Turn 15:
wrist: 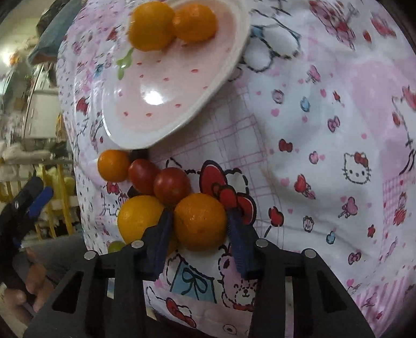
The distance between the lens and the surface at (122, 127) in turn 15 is 160 millimetres.
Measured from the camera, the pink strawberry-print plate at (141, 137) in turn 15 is 133 millimetres away.
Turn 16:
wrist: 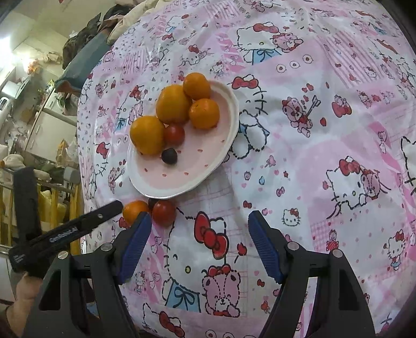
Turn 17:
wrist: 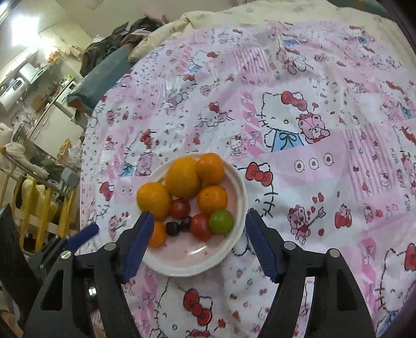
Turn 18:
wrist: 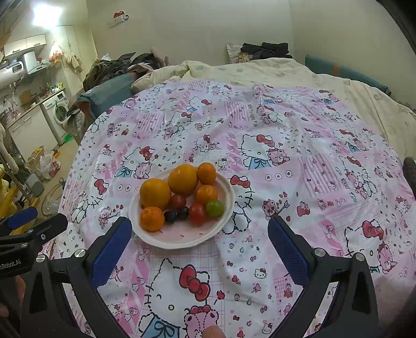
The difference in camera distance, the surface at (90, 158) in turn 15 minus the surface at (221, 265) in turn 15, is 105 millimetres.
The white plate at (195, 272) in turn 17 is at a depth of 175 millimetres.
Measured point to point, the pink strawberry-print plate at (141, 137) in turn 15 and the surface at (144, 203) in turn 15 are 56 millimetres apart.
